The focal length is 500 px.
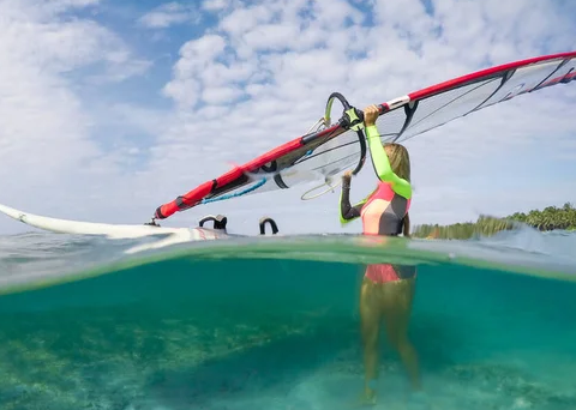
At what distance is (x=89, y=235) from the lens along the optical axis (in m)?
8.60

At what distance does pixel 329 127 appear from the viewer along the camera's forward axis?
700 cm

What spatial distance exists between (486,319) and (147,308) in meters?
5.86

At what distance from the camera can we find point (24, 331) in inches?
296

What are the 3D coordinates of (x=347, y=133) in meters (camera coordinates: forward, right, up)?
(7.43, 0.87, 1.05)

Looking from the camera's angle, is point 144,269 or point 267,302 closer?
point 144,269

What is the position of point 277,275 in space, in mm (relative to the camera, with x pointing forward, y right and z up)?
(8317, -175, -1176)

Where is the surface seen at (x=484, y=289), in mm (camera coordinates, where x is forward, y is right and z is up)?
(8112, 3124, -1353)

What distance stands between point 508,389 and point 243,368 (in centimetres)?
328

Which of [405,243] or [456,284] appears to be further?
[456,284]

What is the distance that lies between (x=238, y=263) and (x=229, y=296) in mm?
1364

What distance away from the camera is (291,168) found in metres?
8.08

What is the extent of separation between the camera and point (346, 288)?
27.2ft

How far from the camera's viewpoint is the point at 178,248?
7.11 m

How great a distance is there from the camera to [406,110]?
7425 millimetres

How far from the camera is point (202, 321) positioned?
8.51 m

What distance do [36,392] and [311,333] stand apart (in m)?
4.06

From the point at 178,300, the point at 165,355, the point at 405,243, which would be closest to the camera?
the point at 405,243

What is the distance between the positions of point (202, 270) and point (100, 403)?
8.79 feet

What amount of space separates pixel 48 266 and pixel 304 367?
3783 millimetres

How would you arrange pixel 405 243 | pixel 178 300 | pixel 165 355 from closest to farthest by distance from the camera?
pixel 405 243
pixel 165 355
pixel 178 300

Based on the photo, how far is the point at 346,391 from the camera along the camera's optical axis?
5.92 meters
